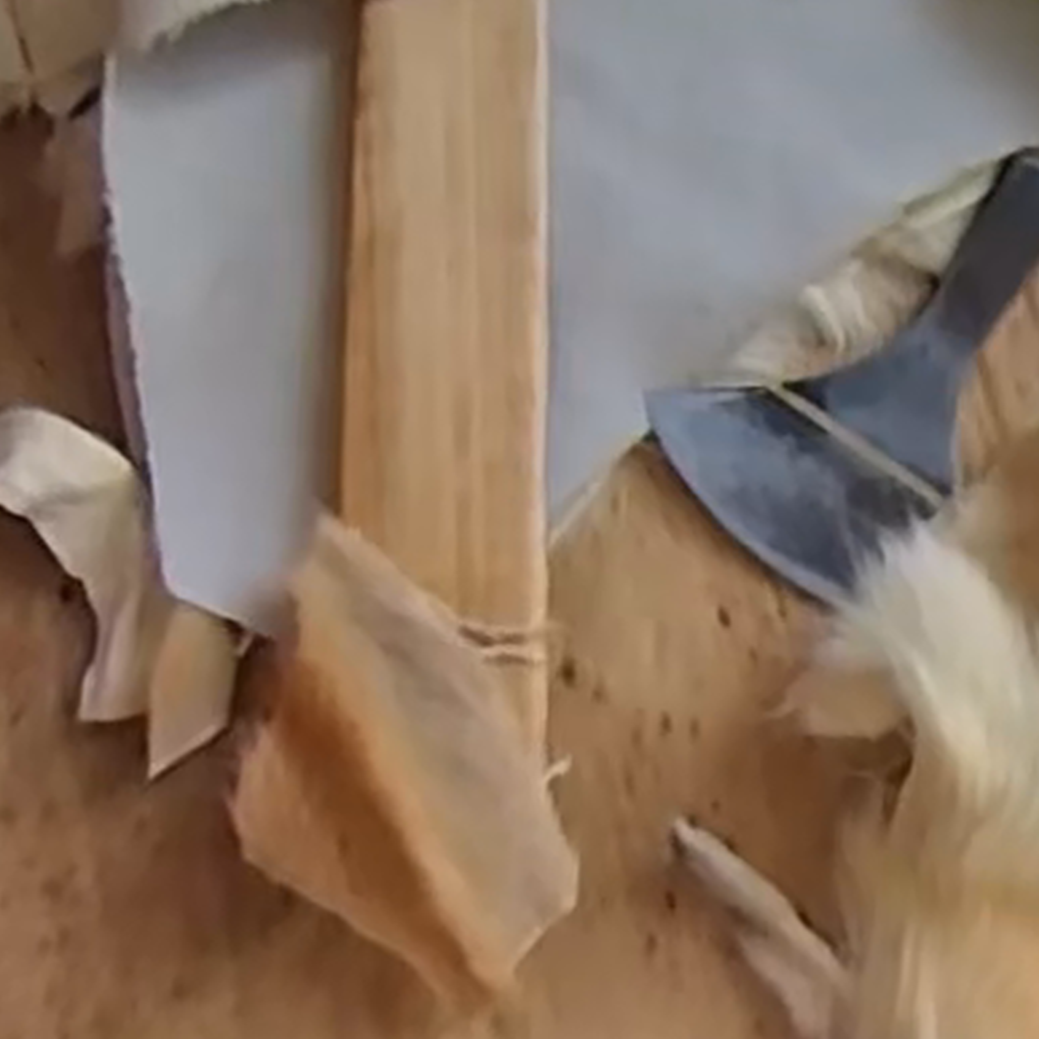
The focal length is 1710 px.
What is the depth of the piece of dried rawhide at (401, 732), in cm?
40.2
